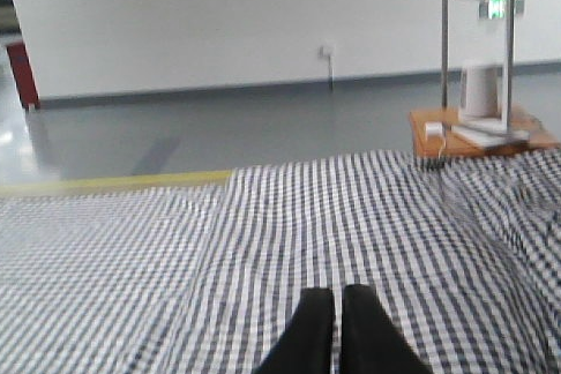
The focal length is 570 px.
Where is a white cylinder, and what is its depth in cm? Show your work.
Position in the image: (478, 88)
Opposite edges: (479, 65), (479, 117)
Size in the image = 117 - 65 = 52 px
Physical size: about 16.5 cm
Distance = focal length * physical size / size in the image = 570 * 16.5 / 52 = 180.9 cm
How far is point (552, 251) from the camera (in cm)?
92.5
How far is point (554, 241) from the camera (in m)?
0.94
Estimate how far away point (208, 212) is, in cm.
135.6
